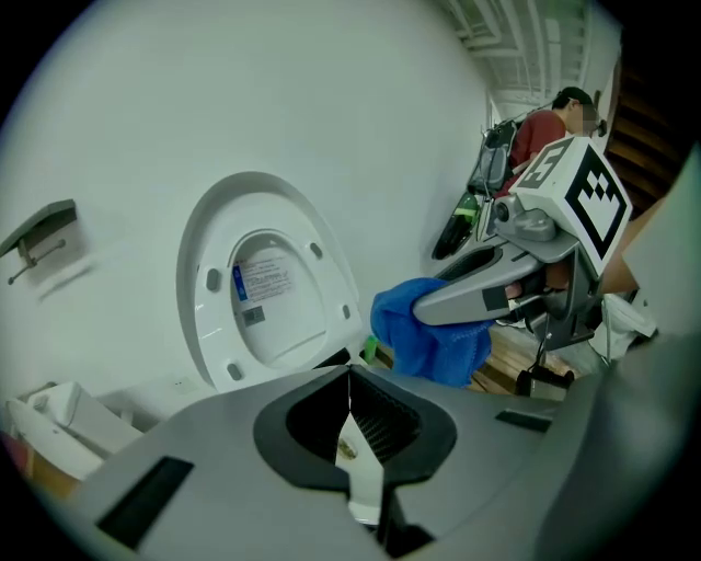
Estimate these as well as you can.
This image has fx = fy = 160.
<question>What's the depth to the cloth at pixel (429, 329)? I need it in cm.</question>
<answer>Somewhere near 13.9 centimeters.</answer>
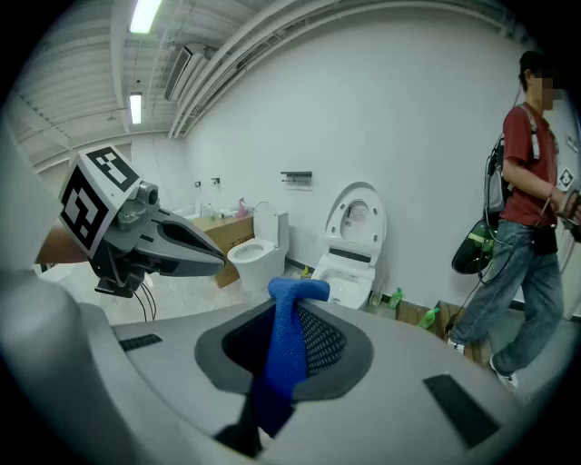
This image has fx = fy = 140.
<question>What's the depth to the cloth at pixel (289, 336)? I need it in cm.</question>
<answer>Somewhere near 8.7 centimeters.</answer>
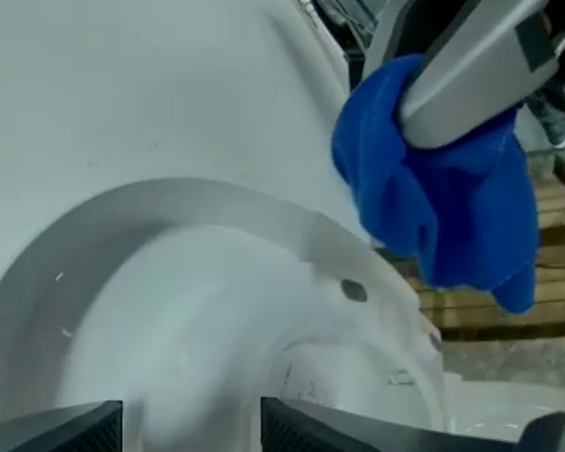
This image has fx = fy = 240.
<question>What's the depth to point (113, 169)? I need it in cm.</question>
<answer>Somewhere near 18.1 centimeters.</answer>
